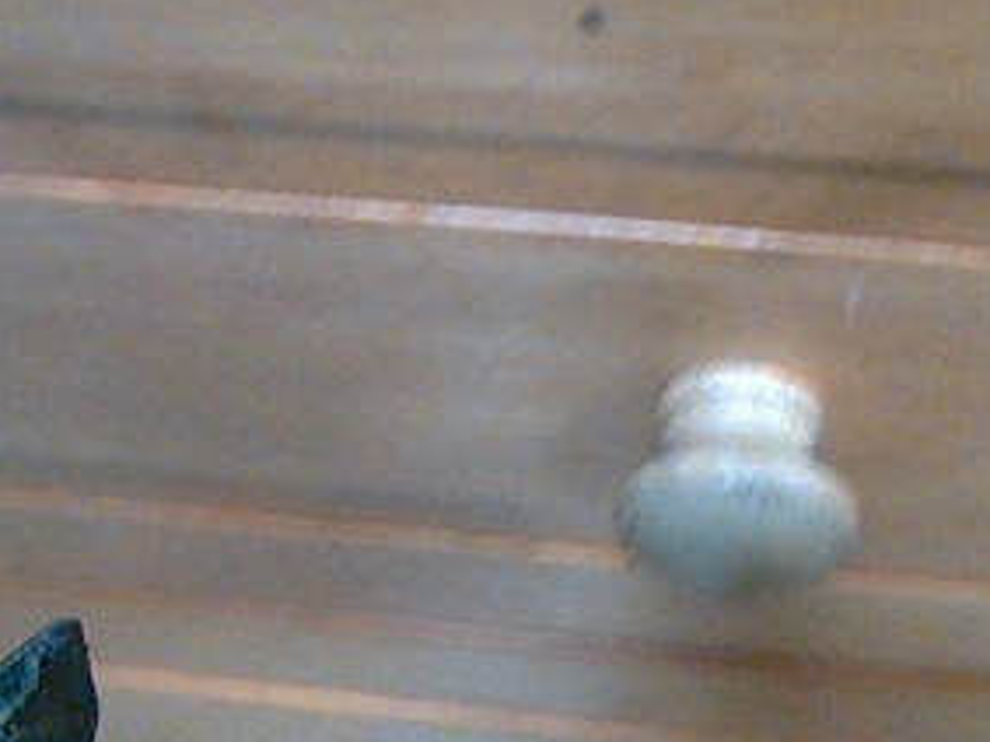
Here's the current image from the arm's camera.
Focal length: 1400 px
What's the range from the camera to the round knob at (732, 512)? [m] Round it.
I'd estimate 0.14 m.
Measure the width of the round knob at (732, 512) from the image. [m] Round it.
The round knob at (732, 512): about 0.02 m.
